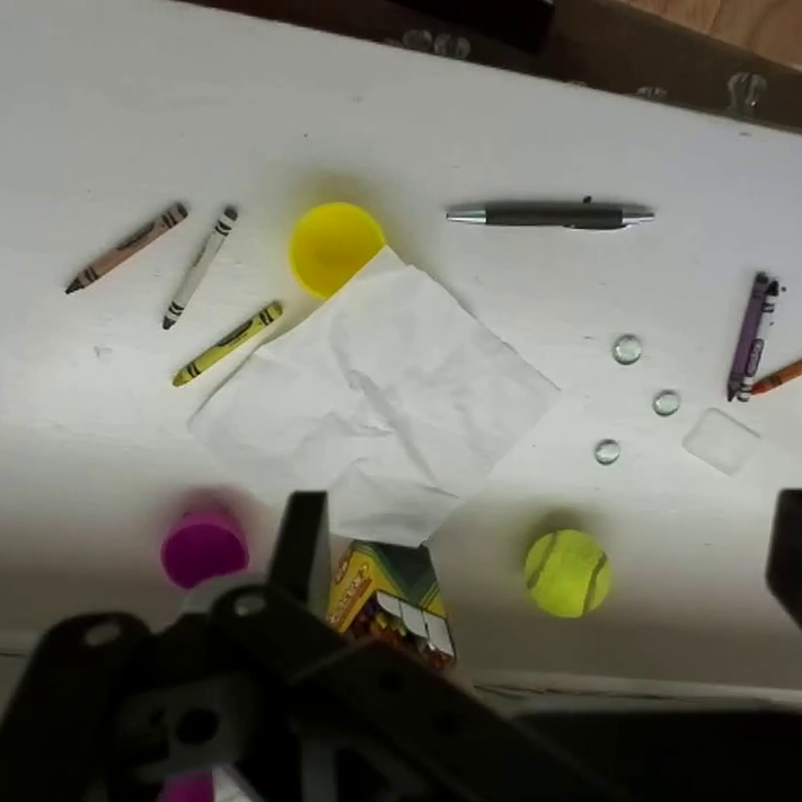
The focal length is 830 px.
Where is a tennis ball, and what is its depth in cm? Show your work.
Position in the image: (566, 574)
Endpoints: (566, 529), (566, 618)
Span in the image = 618 - 529 = 89 px
Real span ≈ 6.9 cm
Depth = focal length × real span / span in the image = 830 × 6.9 / 89 = 64.3 cm
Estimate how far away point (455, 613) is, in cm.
66.0
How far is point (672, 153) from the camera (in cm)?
53.0
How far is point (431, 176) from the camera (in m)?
0.520
